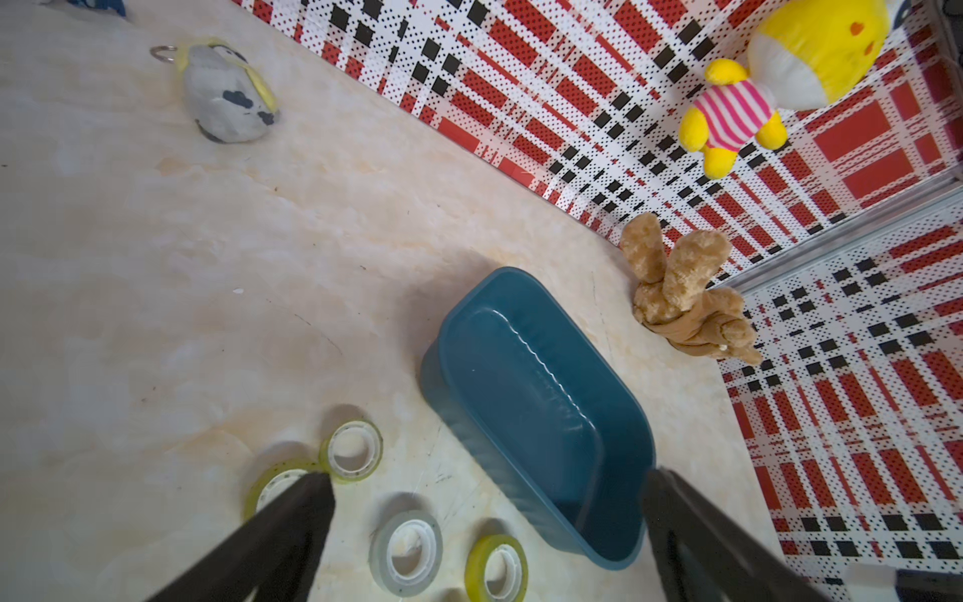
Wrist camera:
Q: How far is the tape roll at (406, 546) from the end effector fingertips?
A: 20.2 centimeters.
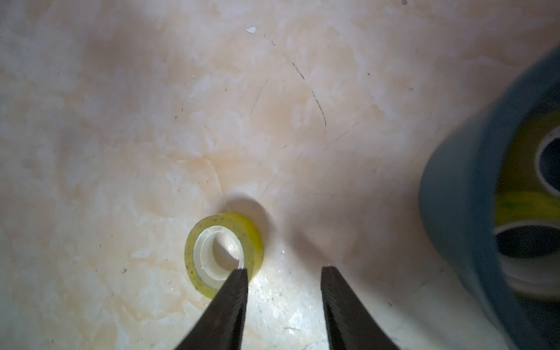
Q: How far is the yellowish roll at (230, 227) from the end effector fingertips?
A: 4.4 centimeters.
